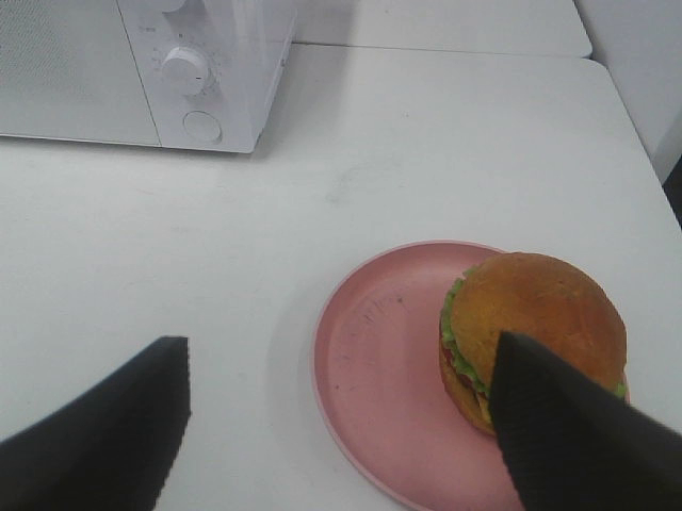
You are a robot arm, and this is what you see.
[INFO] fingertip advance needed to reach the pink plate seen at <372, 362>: 23.2cm.
